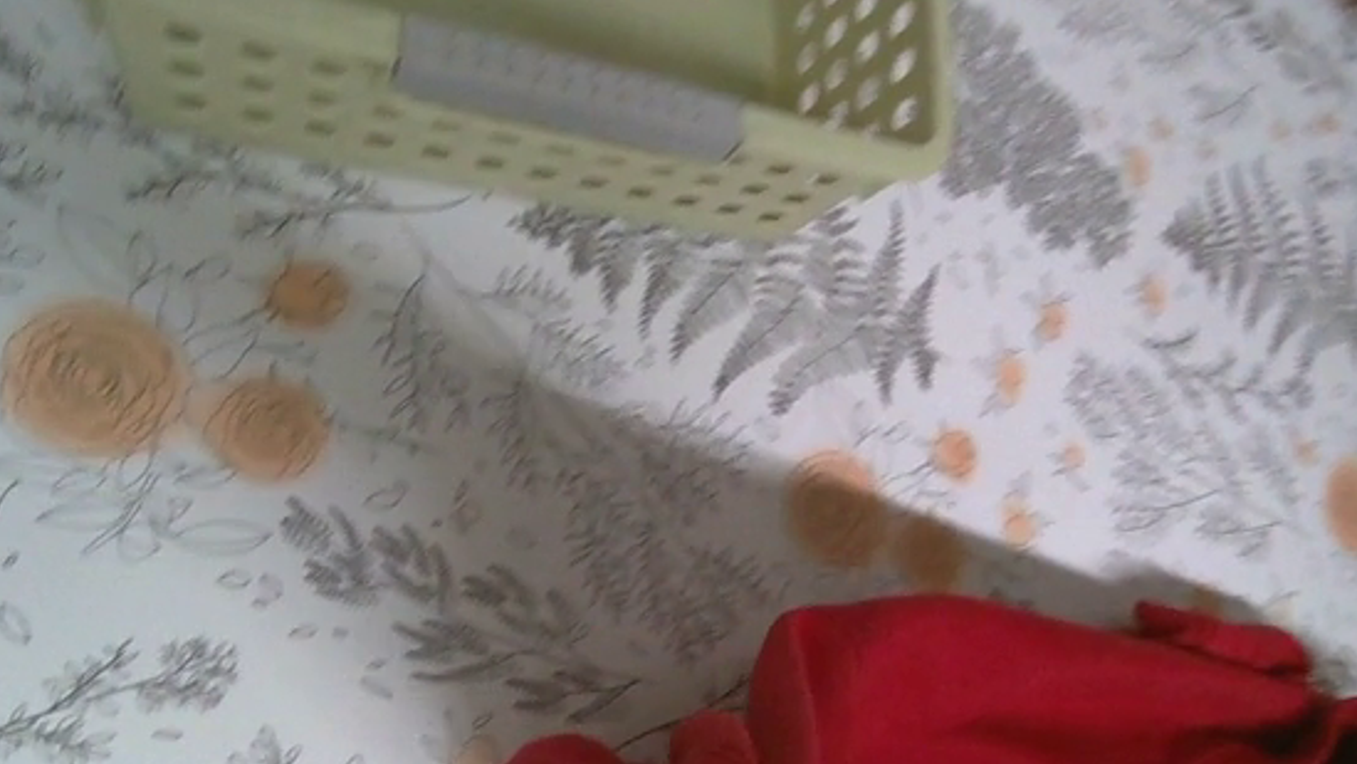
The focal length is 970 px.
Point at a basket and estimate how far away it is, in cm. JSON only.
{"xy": [443, 80], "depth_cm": 20.3}
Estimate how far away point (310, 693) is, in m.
0.25
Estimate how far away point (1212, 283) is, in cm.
43.0
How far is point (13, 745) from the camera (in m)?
0.22
